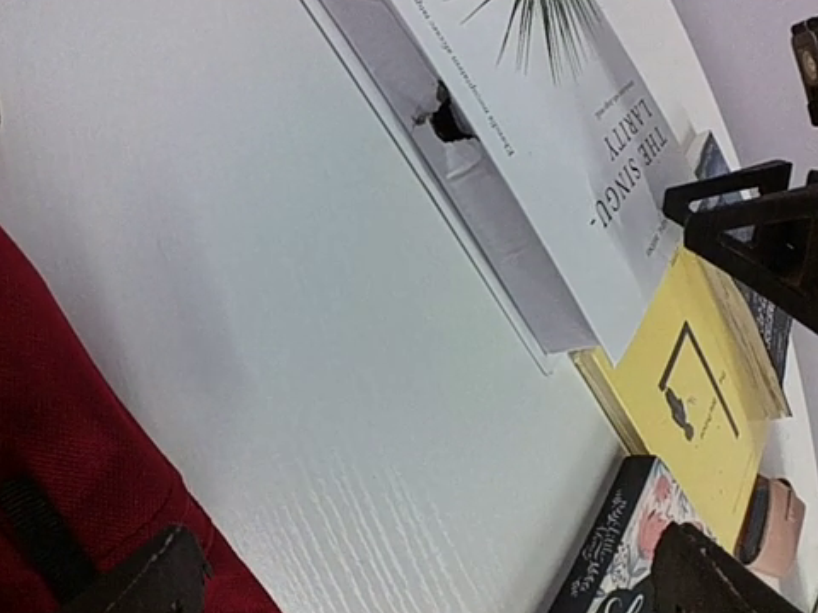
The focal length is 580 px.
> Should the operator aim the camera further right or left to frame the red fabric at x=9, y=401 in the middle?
Left
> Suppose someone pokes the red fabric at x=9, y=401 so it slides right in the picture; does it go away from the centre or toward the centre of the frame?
Toward the centre
